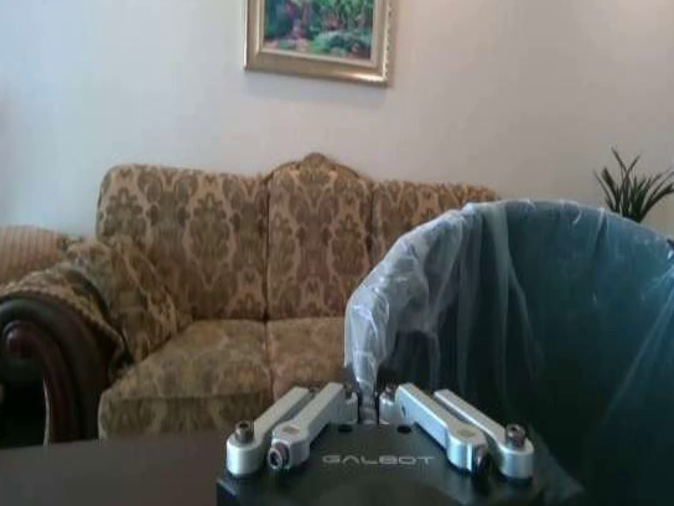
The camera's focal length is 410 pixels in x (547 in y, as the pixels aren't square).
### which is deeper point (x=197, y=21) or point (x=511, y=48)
point (x=511, y=48)

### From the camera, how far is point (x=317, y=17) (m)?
2.21

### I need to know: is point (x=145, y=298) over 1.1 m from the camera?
yes

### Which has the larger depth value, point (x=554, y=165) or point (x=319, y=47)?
point (x=554, y=165)

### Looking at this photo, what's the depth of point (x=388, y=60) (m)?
2.32

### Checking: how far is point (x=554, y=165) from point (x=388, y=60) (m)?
1.25

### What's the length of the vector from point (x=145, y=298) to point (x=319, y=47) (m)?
1.37

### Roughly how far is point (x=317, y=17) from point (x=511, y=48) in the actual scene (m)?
1.23

